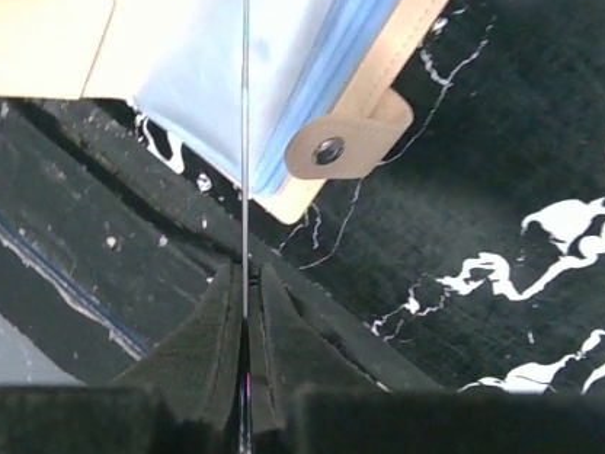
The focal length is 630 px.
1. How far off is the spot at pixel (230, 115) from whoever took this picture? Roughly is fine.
21 cm
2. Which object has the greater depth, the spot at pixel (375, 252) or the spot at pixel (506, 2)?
the spot at pixel (375, 252)
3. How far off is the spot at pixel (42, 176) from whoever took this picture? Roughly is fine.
28 cm
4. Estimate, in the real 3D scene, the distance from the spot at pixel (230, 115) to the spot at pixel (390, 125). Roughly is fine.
6 cm
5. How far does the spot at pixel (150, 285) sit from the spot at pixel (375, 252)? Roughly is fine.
11 cm
